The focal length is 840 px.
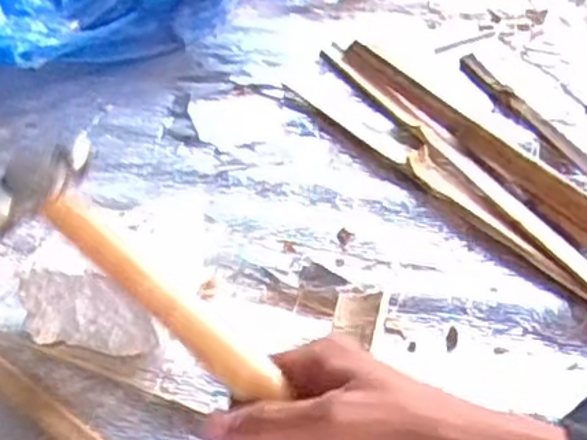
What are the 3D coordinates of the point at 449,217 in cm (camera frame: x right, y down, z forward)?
(14.2, -0.3, 76.2)

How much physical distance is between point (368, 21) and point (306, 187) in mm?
285

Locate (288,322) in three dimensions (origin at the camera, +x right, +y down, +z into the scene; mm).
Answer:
(-3, 87, 725)

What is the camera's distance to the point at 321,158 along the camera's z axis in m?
0.848

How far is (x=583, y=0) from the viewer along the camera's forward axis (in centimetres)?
98.1

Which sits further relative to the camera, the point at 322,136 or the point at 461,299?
the point at 322,136

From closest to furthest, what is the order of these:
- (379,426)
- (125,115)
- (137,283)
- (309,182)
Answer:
(379,426)
(137,283)
(309,182)
(125,115)

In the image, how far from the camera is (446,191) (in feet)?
2.547

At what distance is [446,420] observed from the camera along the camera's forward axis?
363 millimetres

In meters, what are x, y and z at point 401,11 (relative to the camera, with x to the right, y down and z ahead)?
(0.134, -0.260, 1.026)

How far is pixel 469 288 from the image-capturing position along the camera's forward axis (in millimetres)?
711

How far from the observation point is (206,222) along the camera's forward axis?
0.808 m

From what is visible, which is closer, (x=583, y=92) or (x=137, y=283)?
(x=137, y=283)

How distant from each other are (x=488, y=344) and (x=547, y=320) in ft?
0.179

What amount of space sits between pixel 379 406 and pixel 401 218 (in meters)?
0.421

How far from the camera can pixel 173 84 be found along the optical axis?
973 mm

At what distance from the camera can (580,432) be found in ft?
1.209

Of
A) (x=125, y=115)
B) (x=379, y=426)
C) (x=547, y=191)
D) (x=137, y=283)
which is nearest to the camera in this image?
(x=379, y=426)

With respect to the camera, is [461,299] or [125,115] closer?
[461,299]

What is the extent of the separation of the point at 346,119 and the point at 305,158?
0.062 metres

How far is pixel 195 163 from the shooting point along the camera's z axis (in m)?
0.864

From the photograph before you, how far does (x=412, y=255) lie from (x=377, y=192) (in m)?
0.086

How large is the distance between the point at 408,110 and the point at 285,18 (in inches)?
10.54
